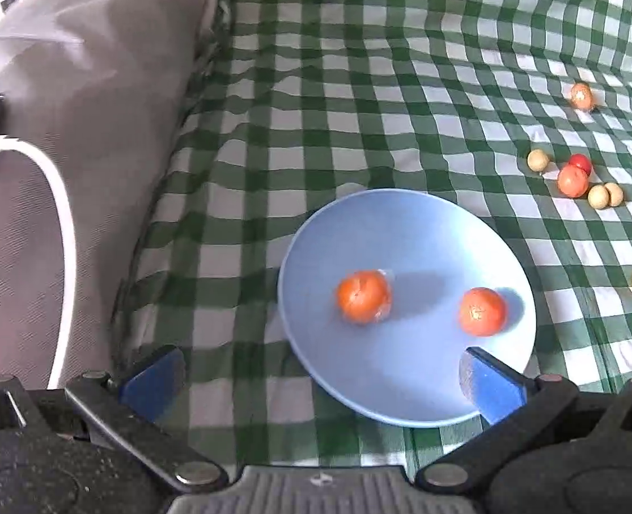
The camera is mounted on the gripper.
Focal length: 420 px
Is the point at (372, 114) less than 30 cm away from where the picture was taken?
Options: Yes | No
No
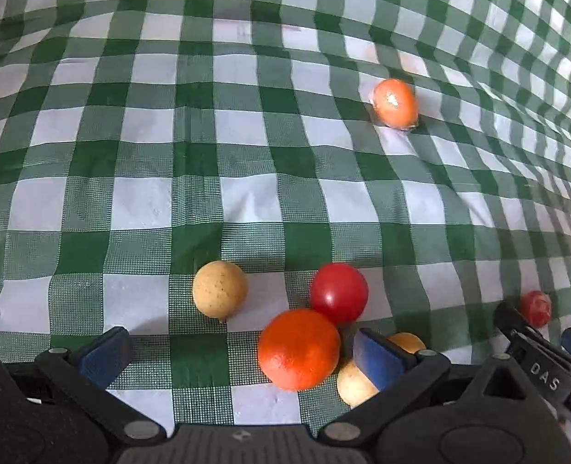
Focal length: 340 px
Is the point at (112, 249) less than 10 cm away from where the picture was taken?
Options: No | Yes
No
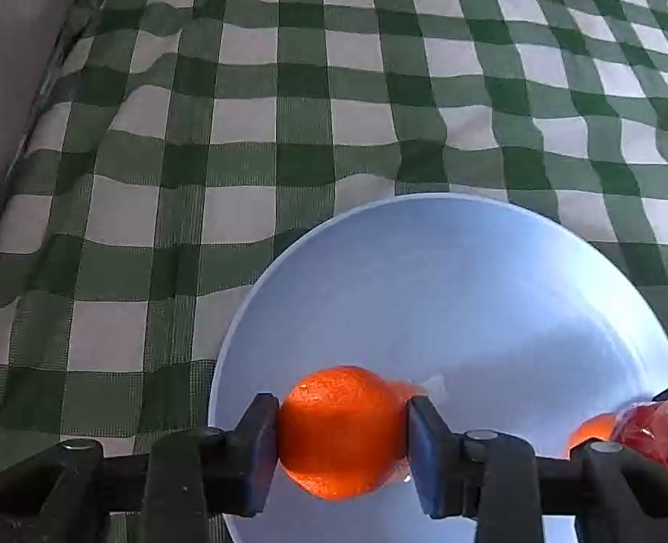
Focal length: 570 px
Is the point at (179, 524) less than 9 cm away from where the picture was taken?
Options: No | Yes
Yes
